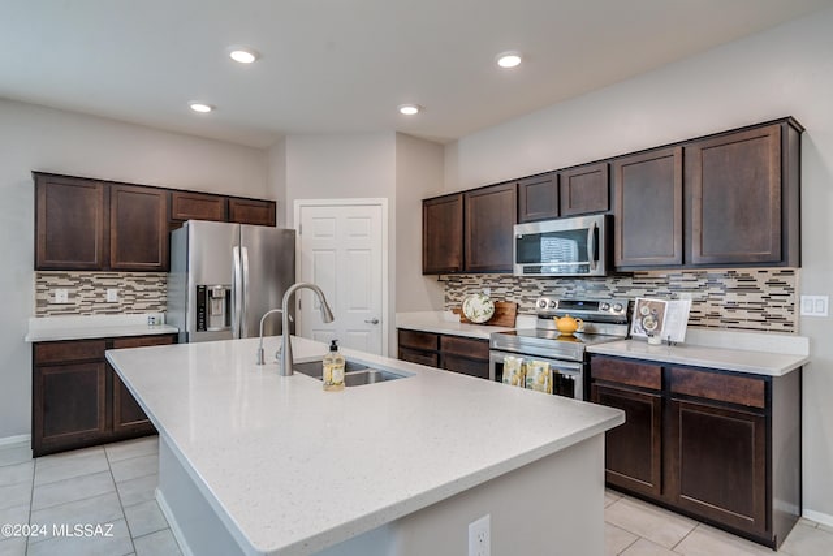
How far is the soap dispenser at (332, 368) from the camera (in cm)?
173.0
